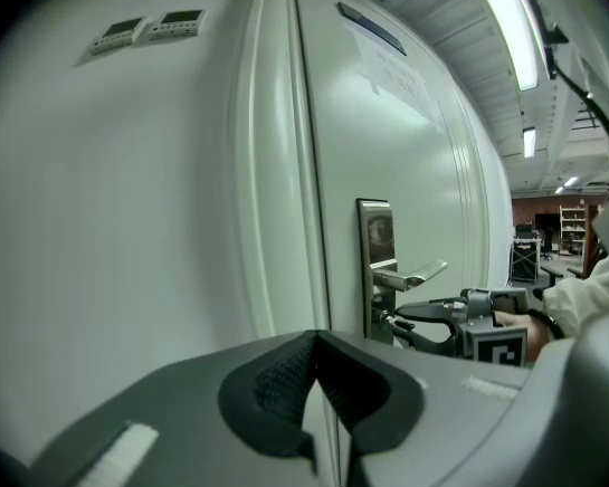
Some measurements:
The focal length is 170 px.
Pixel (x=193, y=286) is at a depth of 15.8 centimetres.
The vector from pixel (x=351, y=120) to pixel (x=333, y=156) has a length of 8.8 centimetres.
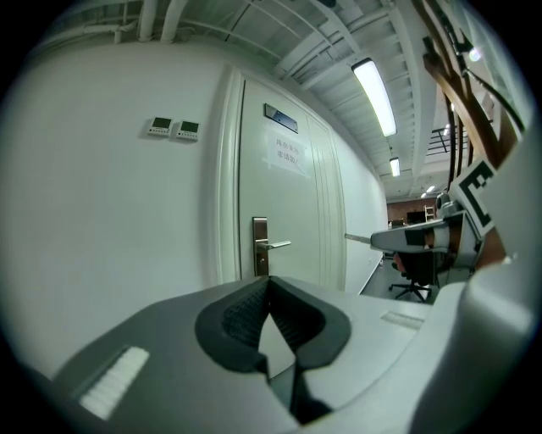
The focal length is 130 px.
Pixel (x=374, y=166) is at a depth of 267.3 centimetres.
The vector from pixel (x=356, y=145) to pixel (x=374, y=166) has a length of 152.5 centimetres.
